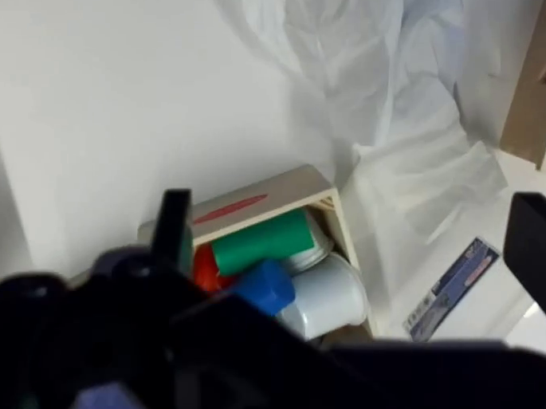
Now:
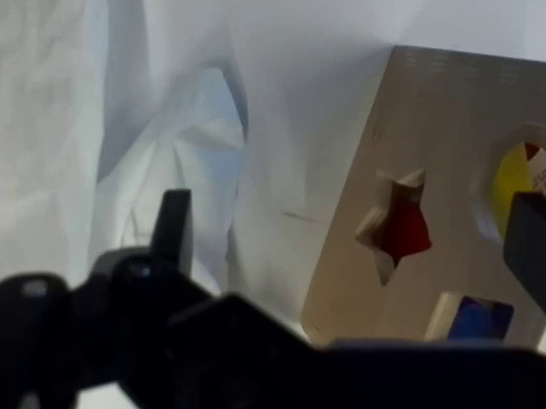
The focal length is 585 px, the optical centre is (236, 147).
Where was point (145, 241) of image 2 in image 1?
[414, 78]
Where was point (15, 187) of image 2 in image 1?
[359, 39]
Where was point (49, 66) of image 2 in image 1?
out of view
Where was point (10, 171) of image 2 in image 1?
[356, 31]
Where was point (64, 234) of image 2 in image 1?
[385, 60]
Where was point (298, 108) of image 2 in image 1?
[495, 5]
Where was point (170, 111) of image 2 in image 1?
[422, 6]
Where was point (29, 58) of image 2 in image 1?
out of view
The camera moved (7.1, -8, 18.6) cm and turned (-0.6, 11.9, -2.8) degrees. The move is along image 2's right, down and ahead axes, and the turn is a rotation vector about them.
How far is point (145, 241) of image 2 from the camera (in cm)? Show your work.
In image 1: (414, 78)
Lens distortion: small
With the camera's turn undone = (414, 78) rotated by (0.6, -11.9, 2.8) degrees = (291, 80)
Disparity in y = 80 - 241 = -161 px
Pixels from centre = 80 - 147 = -67 px
Depth = (focal length * move down - pixels from centre * move ahead) / disparity = (585 * (-8) - (-67) * 18.6) / (-161) = (-4680 - (-1246.2)) / (-161) = -3433.8 / (-161) = 21.3 cm
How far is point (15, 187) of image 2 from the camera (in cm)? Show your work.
In image 1: (359, 39)
Lens distortion: small
With the camera's turn undone = (359, 39) rotated by (0.6, -11.9, 2.8) degrees = (241, 38)
Disparity in x = 241 - 15 = 226 px
Pixels from centre = 241 - 236 = 5 px
Depth = (focal length * move right - pixels from centre * move ahead) / disparity = (585 * 7.1 - 5 * 18.6) / 226 = (4153.5 - 93) / 226 = 4060.5 / 226 = 18.0 cm
